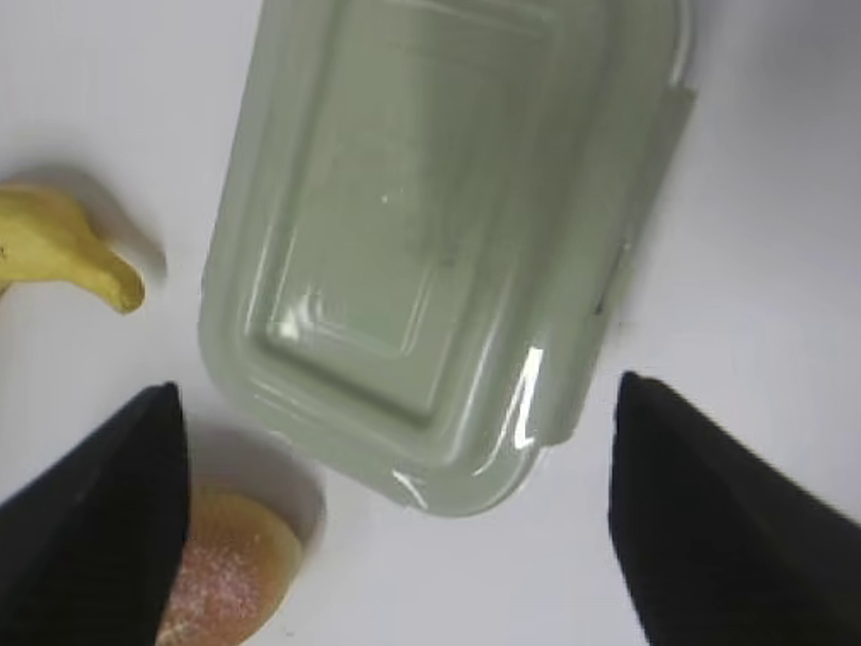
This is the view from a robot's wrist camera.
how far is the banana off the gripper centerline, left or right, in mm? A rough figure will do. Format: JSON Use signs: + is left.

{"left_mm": 129}

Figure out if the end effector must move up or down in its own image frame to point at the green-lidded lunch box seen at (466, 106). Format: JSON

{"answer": "up"}

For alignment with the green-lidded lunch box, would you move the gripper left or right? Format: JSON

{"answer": "right"}

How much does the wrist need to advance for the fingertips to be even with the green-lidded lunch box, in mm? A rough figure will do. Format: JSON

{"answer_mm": 79}

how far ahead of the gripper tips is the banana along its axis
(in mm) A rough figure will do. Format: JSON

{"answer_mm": 171}

